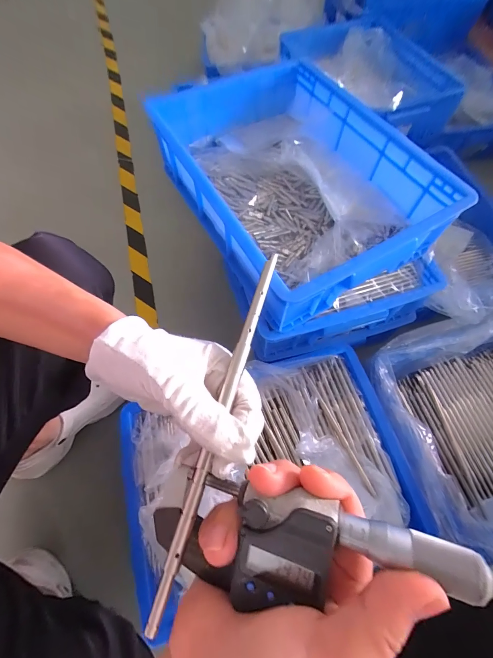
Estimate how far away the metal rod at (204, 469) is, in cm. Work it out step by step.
Edges: (272, 254), (146, 638)
Actual size ≈ 23.6 cm
Apparent size = sqrt((272 - 146)^2 + (638 - 254)^2) = 404 px
Focal length ≈ 290 px
Depth = focal length * actual size / apparent size = 290 * 23.6 / 404 = 16.9 cm
